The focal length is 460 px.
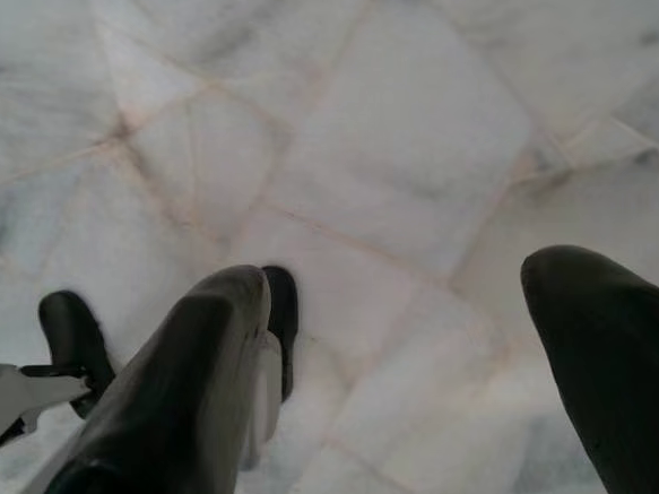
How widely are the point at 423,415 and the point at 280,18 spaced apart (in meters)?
0.576

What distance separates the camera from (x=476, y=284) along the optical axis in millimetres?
628

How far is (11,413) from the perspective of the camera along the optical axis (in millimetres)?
448

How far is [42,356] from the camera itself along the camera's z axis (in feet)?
2.188

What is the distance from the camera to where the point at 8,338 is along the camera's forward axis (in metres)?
0.669

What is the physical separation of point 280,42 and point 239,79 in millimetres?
74

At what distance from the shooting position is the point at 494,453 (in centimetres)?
64.9

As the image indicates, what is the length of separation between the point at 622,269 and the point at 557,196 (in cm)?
60.1

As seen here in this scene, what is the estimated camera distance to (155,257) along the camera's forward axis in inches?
25.36

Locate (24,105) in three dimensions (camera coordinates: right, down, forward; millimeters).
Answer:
(-432, -200, 638)

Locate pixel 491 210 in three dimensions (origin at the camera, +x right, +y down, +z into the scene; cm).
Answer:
(21.7, -4.9, 62.4)

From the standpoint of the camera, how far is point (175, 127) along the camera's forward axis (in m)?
0.627

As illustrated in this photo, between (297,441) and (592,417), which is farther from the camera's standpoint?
(297,441)

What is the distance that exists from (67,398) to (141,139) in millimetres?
349

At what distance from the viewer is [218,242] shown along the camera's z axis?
2.095 feet

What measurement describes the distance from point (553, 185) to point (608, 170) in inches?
2.96

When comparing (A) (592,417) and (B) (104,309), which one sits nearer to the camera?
(A) (592,417)

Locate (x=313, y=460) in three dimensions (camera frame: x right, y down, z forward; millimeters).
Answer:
(-24, 310, 663)

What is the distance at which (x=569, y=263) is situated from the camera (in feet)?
0.301

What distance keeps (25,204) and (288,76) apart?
1.365 feet

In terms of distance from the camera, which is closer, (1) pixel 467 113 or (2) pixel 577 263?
(2) pixel 577 263
